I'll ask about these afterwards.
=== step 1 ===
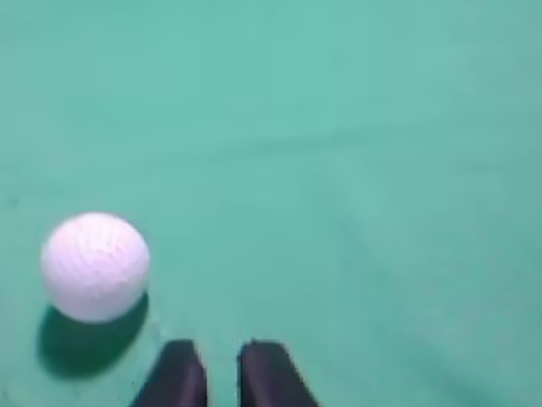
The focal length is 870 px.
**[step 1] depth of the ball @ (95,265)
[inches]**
about 11.8 inches

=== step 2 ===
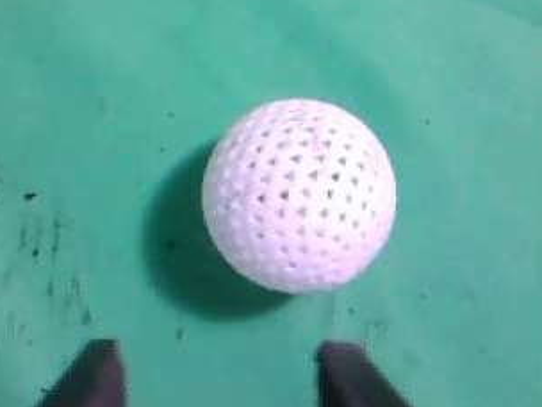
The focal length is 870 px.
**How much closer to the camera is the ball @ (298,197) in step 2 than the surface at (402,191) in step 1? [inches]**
6.5 inches

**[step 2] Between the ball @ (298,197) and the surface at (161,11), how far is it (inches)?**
about 2.6 inches

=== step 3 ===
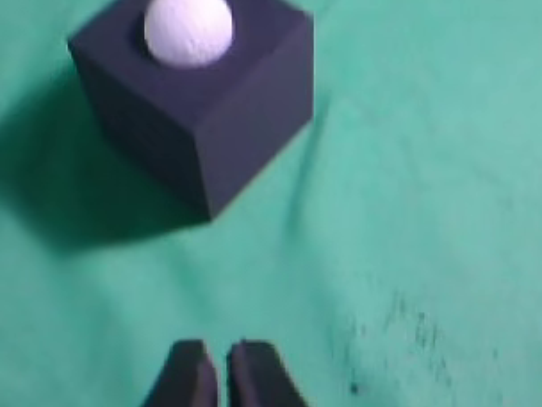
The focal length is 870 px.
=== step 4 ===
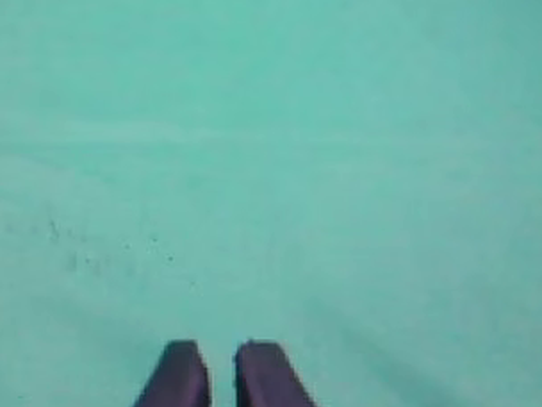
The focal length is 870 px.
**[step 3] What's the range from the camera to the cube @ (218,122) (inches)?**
about 15.1 inches

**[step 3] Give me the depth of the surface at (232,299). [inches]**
about 16.7 inches

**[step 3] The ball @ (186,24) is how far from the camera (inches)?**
about 14.8 inches

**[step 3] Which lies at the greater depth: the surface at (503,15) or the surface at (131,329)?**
the surface at (503,15)

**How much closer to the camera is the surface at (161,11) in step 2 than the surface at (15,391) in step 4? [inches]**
3.0 inches

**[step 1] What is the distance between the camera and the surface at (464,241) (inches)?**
about 12.7 inches

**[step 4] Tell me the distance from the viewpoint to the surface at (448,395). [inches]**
about 11.2 inches

